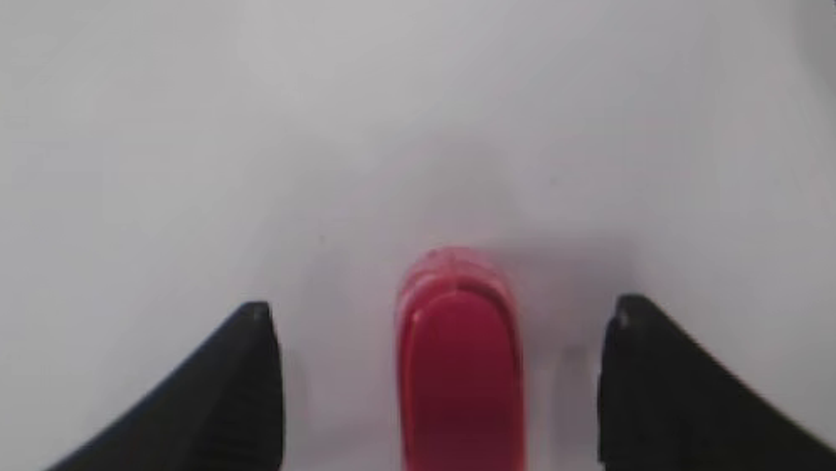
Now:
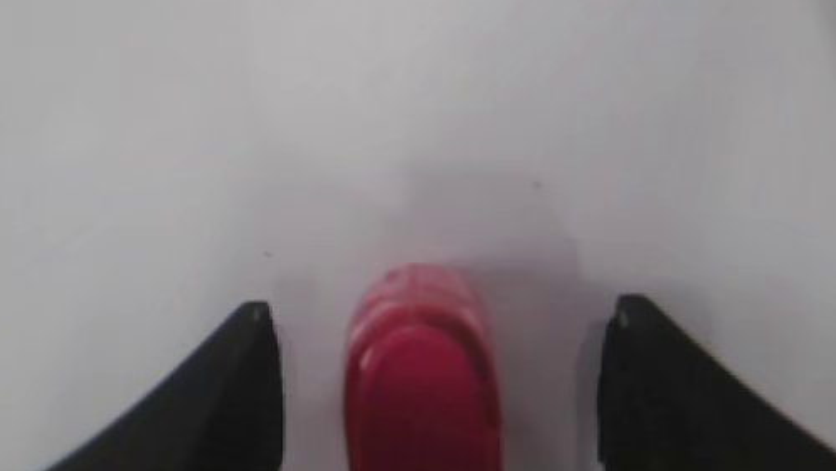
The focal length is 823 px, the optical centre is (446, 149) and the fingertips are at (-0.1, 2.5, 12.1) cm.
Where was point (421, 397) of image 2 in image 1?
[460, 350]
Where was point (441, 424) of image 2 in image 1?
[476, 373]
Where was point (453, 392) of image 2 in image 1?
[488, 345]
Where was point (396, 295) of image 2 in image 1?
[437, 268]
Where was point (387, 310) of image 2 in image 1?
[431, 280]
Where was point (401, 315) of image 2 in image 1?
[443, 284]
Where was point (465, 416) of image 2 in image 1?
[496, 366]
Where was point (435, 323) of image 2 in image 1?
[473, 290]
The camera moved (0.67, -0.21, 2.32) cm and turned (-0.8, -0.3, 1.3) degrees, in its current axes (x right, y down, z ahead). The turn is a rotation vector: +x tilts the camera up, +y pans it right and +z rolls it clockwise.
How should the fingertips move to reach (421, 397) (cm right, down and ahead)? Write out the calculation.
Same point in image 1: (460, 350)
Lens distortion: small
Without the rotation = (460, 350) rotated by (0.8, 0.3, -1.3) degrees = (469, 337)
Shift in y = 337 - 397 = -60 px
Pixels from centre = 337 - 149 = 188 px
Depth = (focal length · move down - pixels from centre · move ahead) / shift = (823 · (-0.21) - 188 · 2.32) / (-60) = (-172.83 - 436.16) / (-60) = -608.99 / (-60) = 10.1 cm
Right of the camera = (x - centre x) · depth / focal length = (421 - 446) · 10.1 / 823 = -0.3 cm
Down from the camera = (y - centre y) · depth / focal length = (397 - 149) · 10.1 / 823 = 3.0 cm
Offset = (right, down, depth) - fingertips = (-0.3, 3.0, 10.1) - (-0.1, 2.5, 12.1) = (-0.2, 0.5, -2.0) cm
Would the fingertips close on that exact spot? yes
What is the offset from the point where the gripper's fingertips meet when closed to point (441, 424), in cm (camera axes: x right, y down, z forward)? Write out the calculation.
Same point in image 1: (476, 373)
Lens distortion: small
Without the rotation = (476, 373) rotated by (0.8, 0.3, -1.3) degrees = (485, 360)
Shift in y = 360 - 424 = -64 px
Pixels from centre = 360 - 149 = 211 px
Depth = (focal length · move down - pixels from centre · move ahead) / shift = (823 · (-0.21) - 211 · 2.32) / (-64) = (-172.83 - 489.52) / (-64) = -662.35 / (-64) = 10.3 cm
Right of the camera = (x - centre x) · depth / focal length = (441 - 446) · 10.3 / 823 = -0.1 cm
Down from the camera = (y - centre y) · depth / focal length = (424 - 149) · 10.3 / 823 = 3.4 cm
Offset = (right, down, depth) - fingertips = (-0.1, 3.4, 10.3) - (-0.1, 2.5, 12.1) = (0.0, 0.9, -1.8) cm
Would the fingertips close on that exact spot? yes
